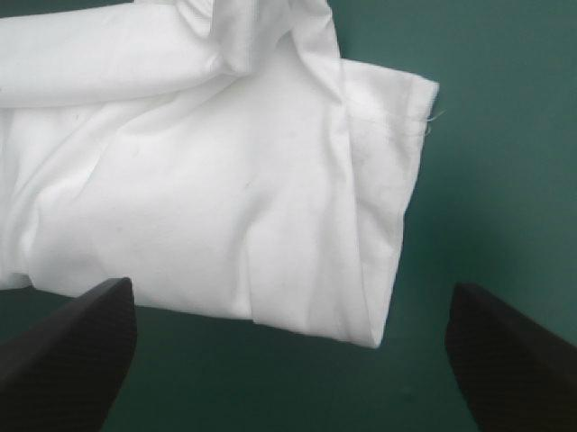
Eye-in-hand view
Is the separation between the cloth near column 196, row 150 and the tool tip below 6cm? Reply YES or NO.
NO

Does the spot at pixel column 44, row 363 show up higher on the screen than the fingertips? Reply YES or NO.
NO

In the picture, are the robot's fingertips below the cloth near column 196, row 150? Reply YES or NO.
YES

